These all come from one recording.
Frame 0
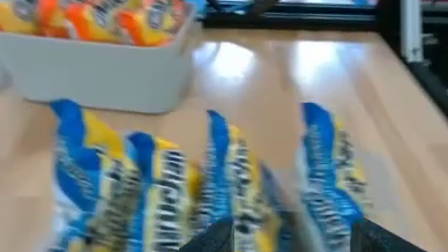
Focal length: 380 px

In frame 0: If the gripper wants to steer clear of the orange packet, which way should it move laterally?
right

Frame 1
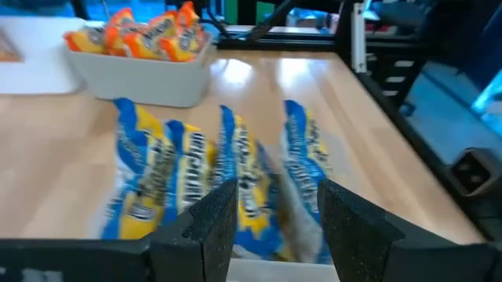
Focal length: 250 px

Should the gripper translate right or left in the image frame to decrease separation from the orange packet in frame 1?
left

